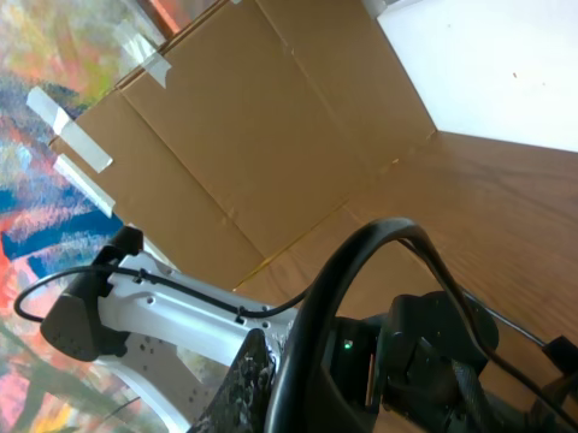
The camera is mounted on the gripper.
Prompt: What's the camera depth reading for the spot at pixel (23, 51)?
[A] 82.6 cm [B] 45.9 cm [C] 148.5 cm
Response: A

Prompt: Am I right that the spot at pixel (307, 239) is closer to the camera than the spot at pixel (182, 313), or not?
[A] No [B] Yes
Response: A

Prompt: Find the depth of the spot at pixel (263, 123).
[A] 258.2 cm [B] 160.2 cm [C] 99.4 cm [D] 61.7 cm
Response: C

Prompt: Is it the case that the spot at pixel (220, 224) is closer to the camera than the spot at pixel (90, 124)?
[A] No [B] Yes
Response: A

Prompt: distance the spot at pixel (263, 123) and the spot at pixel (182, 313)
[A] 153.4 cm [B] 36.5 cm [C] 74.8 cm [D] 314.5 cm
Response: C

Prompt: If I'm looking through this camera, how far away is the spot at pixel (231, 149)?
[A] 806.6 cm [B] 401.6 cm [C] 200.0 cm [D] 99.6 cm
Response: D

